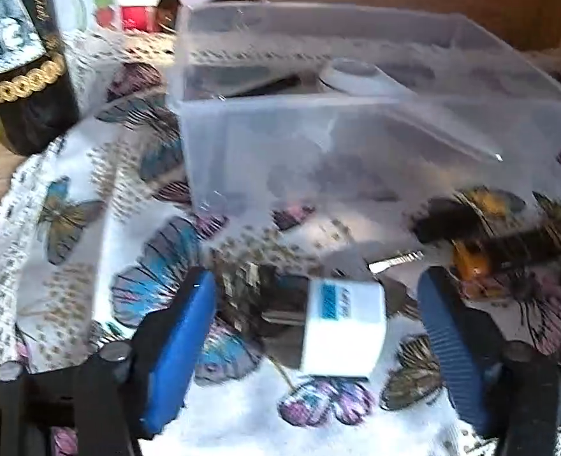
<question>Who's closer to the camera, pixel 278,391 or pixel 450,141?</question>
<answer>pixel 278,391</answer>
<question>Who's closer to the camera, pixel 451,428 or pixel 159,50?</question>
<answer>pixel 451,428</answer>
<question>Who's closer to the camera, pixel 463,344 or pixel 229,392?</question>
<answer>pixel 463,344</answer>
<question>Please report the distance between the lens and pixel 425,381. I need it in centimeters. Round it. Leave out the unit.</question>
<answer>15</answer>
